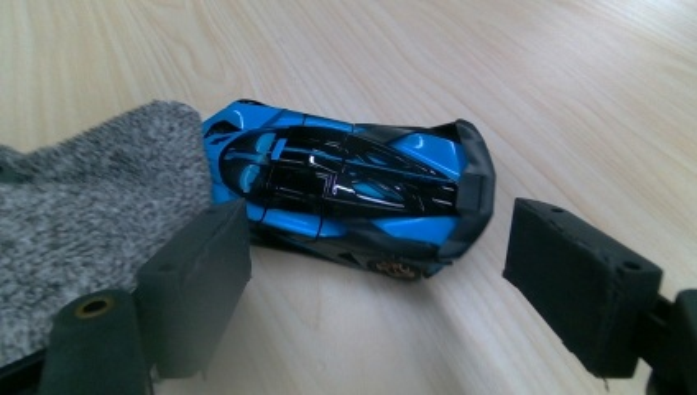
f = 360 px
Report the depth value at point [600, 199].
17.1 cm
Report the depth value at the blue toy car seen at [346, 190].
14.6 cm
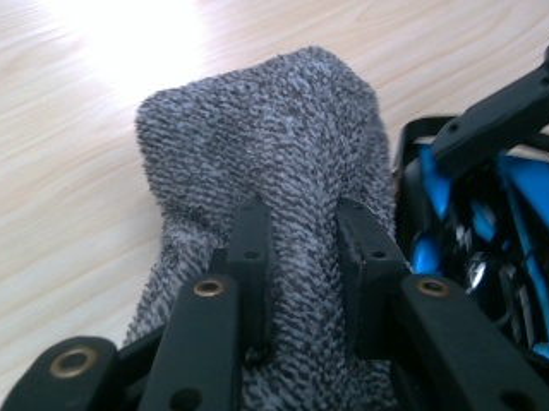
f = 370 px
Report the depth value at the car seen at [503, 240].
11.8 cm
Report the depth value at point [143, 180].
15.5 cm
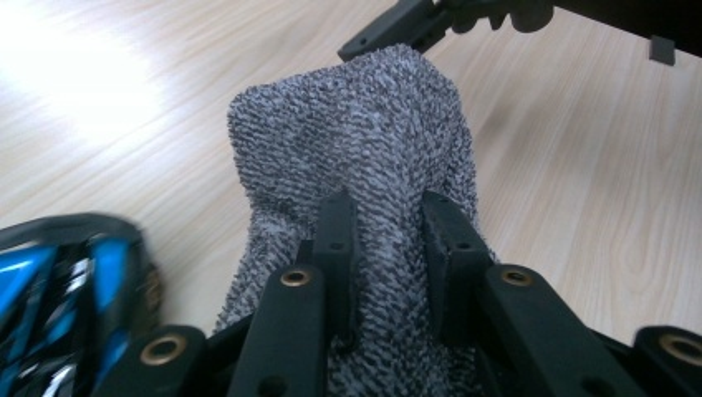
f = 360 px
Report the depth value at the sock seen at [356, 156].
8.7 cm
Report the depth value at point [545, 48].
33.0 cm
